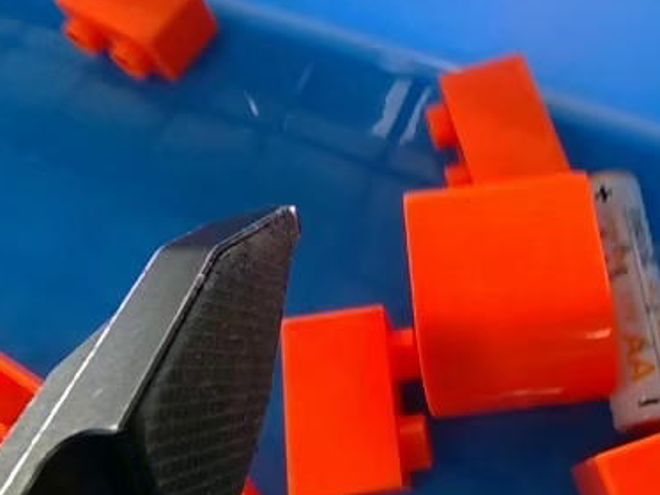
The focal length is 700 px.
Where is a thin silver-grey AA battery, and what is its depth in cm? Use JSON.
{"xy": [641, 297], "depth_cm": 13.0}
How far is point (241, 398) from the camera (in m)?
0.08
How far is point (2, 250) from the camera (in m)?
0.16
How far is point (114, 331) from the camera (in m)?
0.07
